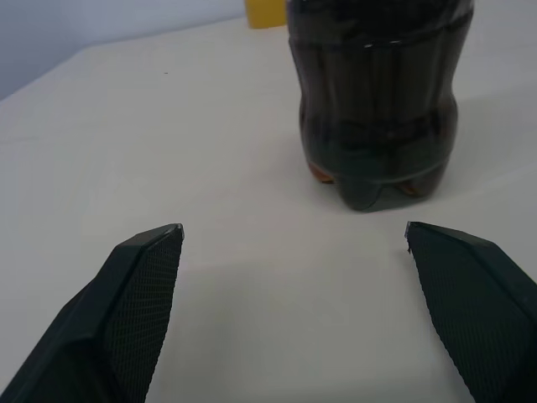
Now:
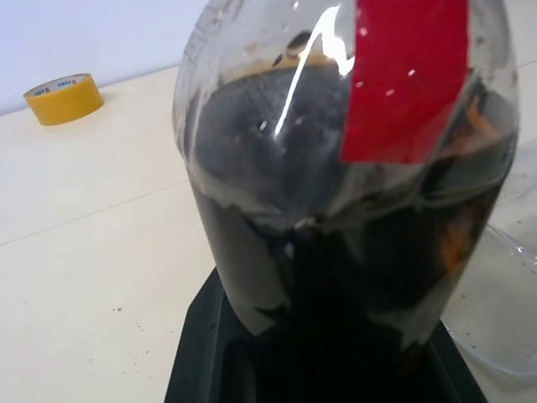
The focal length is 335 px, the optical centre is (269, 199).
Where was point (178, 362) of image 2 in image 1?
on the gripper
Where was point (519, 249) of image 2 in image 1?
out of view
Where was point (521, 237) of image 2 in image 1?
out of view
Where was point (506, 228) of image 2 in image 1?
out of view
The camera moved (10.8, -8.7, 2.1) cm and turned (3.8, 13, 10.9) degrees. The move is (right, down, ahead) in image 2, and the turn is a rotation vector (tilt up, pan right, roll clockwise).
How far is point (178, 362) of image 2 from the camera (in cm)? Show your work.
Same point in image 1: it moves with the camera, so can't triangulate
Depth by eye ≈ 5.9 cm
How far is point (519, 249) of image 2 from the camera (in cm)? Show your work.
Same point in image 1: out of view, so can't triangulate
Depth by eye ≈ 16.8 cm
